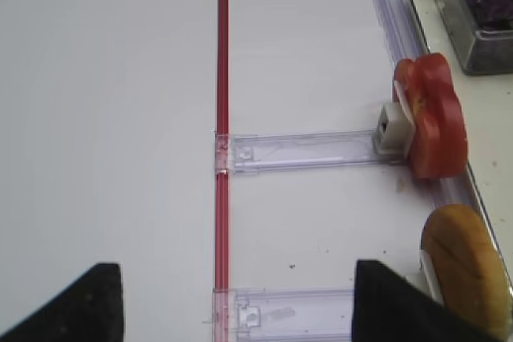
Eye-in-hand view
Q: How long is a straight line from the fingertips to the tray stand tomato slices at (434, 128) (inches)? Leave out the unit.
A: 10.2
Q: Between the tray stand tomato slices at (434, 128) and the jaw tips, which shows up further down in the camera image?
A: the jaw tips
